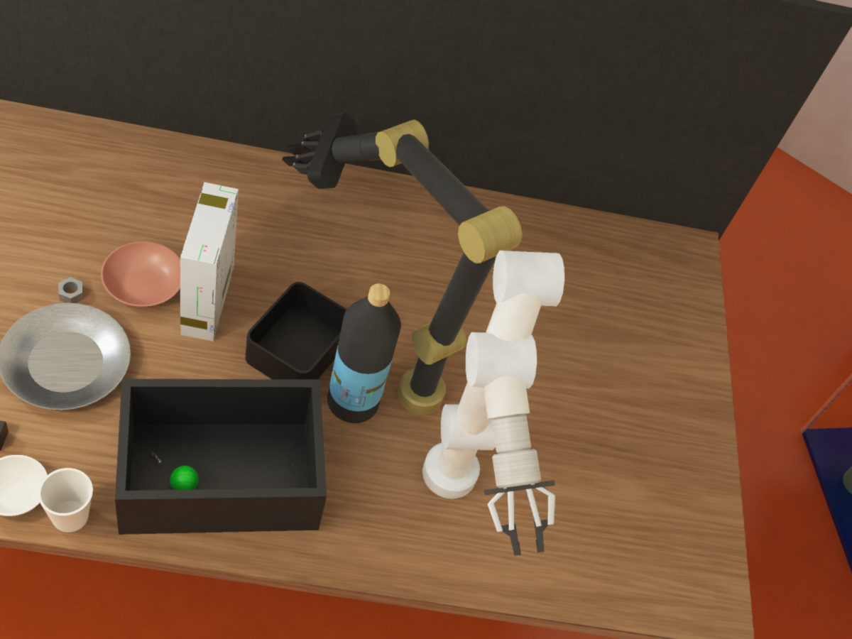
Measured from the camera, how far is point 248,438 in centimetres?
181.0

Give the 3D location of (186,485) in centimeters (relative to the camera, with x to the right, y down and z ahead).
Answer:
(-36.4, 25.3, 170.7)

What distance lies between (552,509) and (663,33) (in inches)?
35.40

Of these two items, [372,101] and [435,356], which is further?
[372,101]

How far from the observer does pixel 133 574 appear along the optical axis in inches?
95.66

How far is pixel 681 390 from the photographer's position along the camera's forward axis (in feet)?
6.627

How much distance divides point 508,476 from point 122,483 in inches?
23.00

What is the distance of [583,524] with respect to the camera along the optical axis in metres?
1.831

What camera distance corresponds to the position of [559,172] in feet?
7.081

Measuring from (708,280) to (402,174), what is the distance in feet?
2.067

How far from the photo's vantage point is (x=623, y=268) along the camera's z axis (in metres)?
2.162

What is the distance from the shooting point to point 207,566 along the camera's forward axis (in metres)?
1.679

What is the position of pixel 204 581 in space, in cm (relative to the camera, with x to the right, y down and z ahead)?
(-48.2, 57.0, 245.0)

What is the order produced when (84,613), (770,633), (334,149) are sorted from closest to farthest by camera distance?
1. (334,149)
2. (84,613)
3. (770,633)

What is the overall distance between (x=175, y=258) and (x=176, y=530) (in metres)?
0.501

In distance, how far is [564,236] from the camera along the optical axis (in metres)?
2.181

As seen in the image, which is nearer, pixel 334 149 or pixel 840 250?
pixel 334 149
